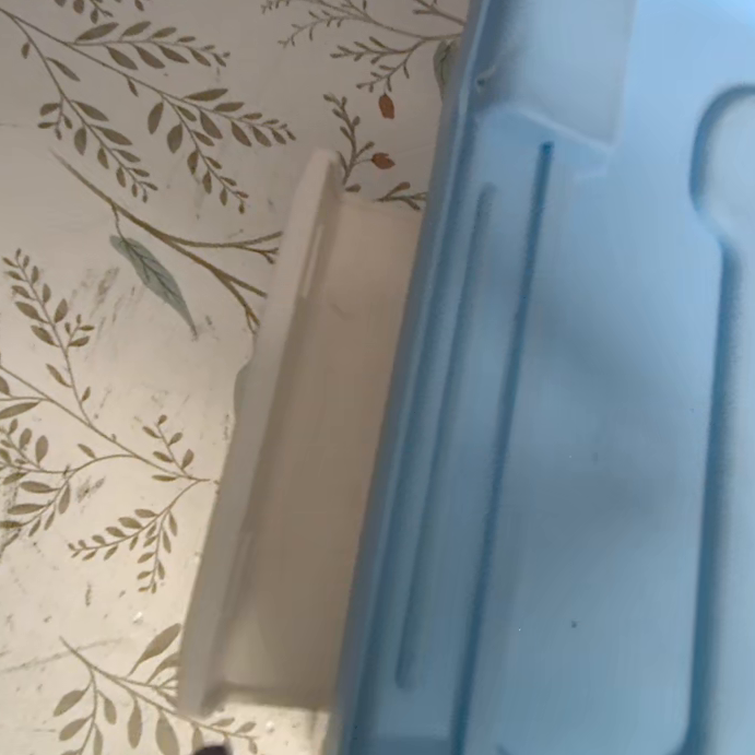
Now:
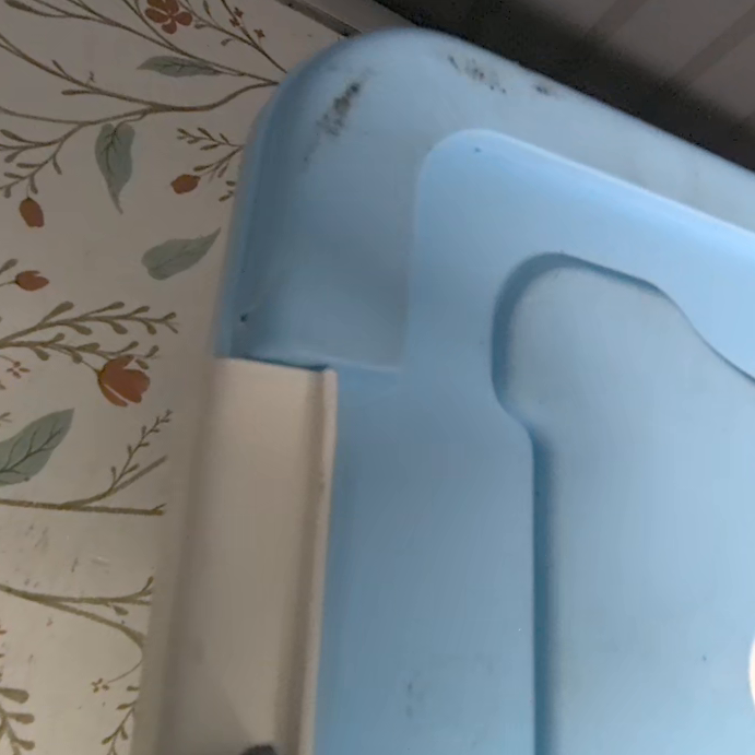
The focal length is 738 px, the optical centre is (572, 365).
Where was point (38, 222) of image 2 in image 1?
[391, 114]
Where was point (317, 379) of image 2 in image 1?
moved
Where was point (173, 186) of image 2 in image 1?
hidden
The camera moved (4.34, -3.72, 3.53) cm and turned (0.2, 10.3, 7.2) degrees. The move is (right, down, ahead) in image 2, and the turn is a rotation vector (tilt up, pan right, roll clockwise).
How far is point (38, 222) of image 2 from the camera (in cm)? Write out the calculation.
Same point in image 1: (391, 114)
Lens distortion: small, but non-square pixels can throw off triangulation
Depth: about 25.7 cm
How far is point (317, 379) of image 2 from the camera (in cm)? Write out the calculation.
Same point in image 1: it moved, so can't triangulate
Depth: about 11.5 cm
